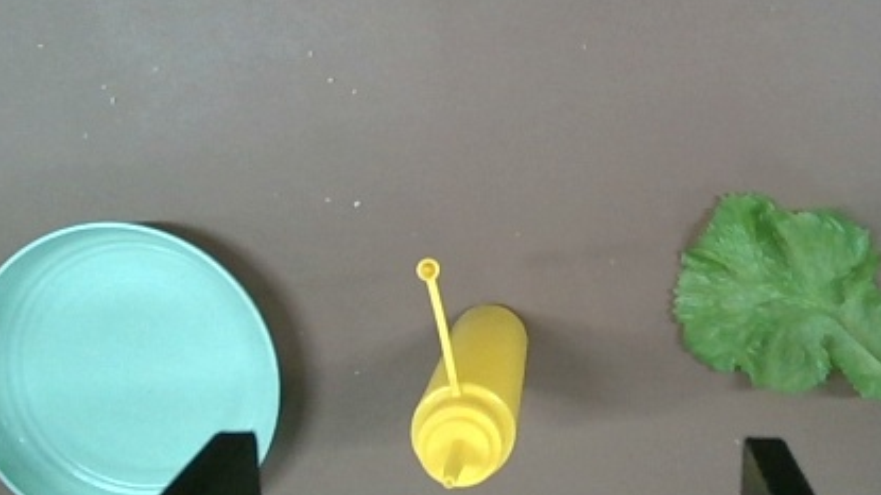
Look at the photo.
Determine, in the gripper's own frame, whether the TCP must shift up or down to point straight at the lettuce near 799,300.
Down
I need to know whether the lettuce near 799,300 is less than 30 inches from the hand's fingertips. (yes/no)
Yes
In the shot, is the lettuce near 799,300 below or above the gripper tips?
Above
